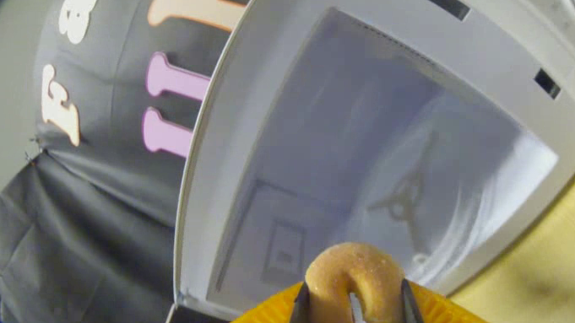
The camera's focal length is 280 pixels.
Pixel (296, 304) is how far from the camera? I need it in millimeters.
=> 111 mm
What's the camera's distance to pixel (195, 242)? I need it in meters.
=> 0.172 m
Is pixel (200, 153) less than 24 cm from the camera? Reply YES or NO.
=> YES
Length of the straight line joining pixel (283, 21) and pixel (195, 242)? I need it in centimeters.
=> 15.8 cm
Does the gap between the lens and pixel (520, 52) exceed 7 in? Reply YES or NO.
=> NO
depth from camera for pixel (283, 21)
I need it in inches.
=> 4.1 in
